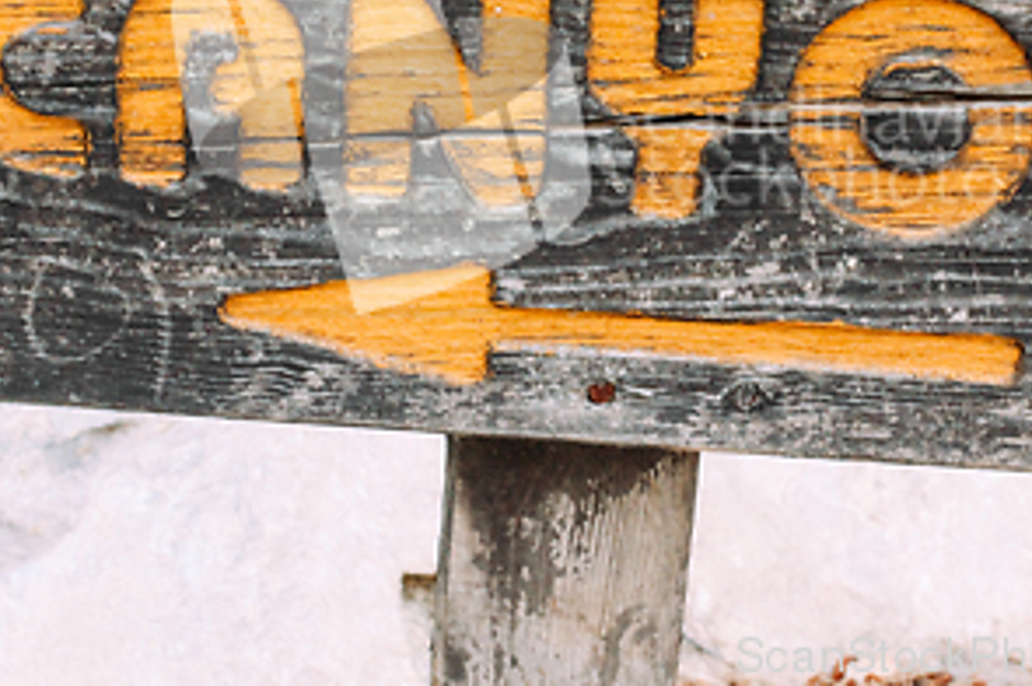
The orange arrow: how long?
Around 310 millimetres
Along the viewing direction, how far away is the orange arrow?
Around 910 millimetres
